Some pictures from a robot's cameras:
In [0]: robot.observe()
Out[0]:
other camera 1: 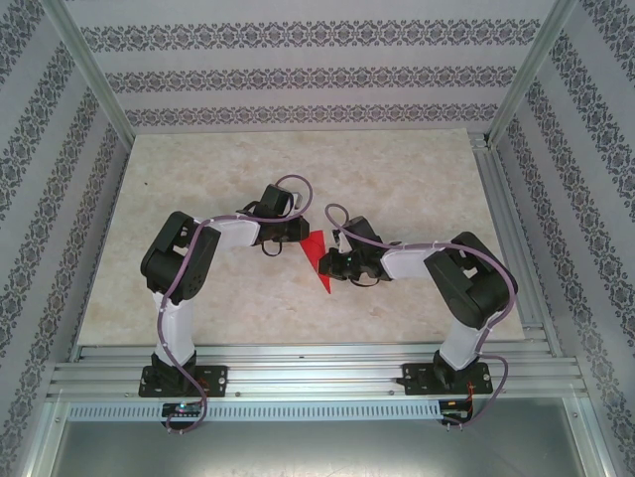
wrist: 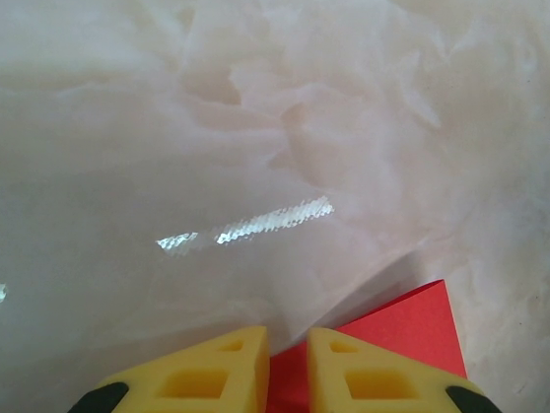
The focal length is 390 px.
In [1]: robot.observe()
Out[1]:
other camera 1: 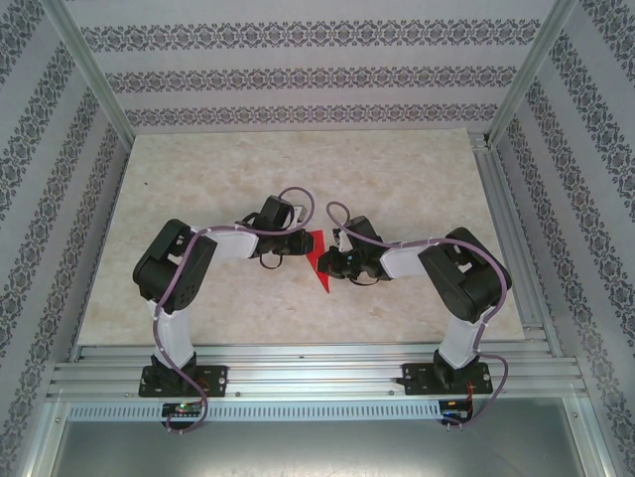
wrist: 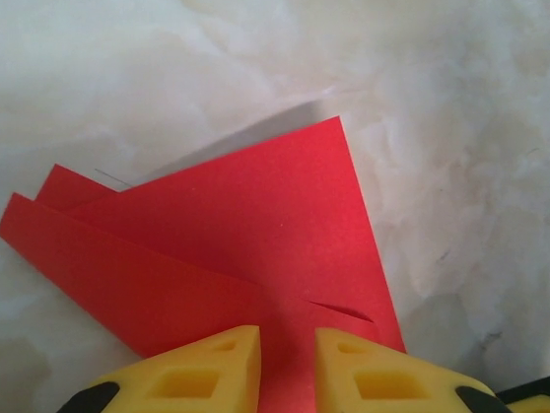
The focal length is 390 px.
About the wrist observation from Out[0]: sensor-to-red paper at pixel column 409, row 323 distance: 0.113 meters
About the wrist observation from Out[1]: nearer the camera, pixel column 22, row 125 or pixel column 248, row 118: pixel column 22, row 125
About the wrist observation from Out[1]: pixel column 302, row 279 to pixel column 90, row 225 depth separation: 0.022 meters
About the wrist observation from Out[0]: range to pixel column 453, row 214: 0.126 meters
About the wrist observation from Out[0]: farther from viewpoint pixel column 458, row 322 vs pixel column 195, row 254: pixel column 458, row 322
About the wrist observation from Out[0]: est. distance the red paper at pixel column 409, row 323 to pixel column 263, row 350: 0.050 meters
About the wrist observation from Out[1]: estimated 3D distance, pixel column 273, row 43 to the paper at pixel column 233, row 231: 0.051 meters
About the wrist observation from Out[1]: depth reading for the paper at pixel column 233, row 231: 0.093 meters
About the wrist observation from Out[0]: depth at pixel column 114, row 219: 0.083 meters
